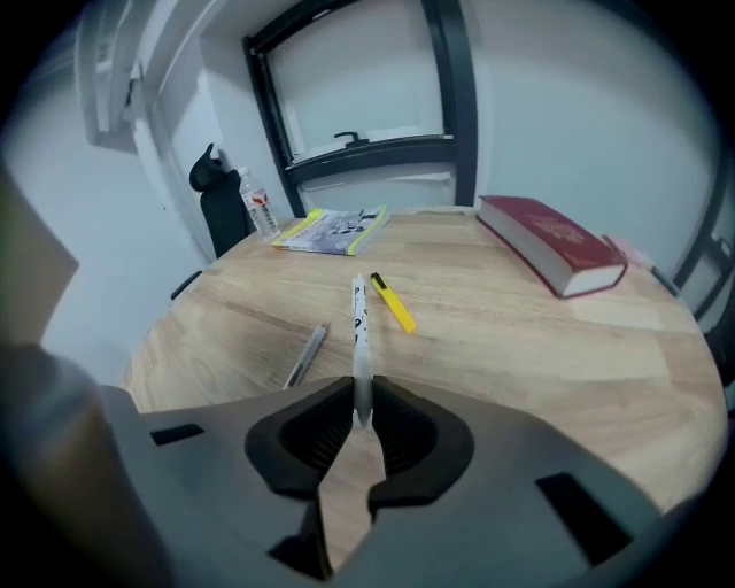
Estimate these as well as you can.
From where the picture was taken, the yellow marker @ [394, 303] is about 0.20 m away.
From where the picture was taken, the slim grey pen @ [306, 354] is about 0.17 m away.
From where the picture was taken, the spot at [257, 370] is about 0.17 m away.
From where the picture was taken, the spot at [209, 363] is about 0.19 m away.
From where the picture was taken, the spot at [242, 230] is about 0.65 m away.
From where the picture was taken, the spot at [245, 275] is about 0.36 m away.
